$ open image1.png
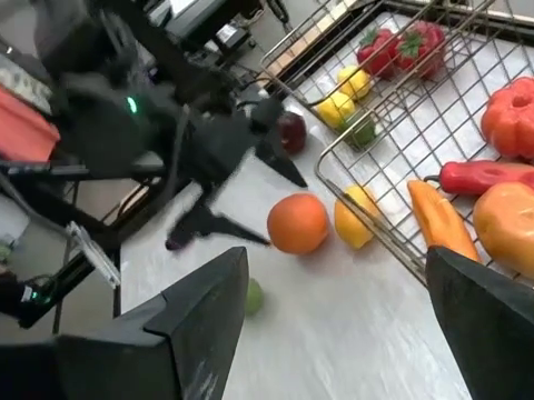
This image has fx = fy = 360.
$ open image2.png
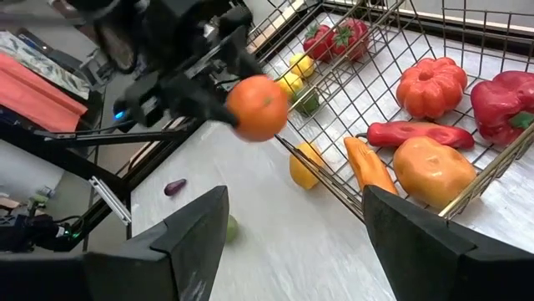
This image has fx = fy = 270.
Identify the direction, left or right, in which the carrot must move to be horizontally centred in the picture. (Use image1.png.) Left
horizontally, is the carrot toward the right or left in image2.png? Right
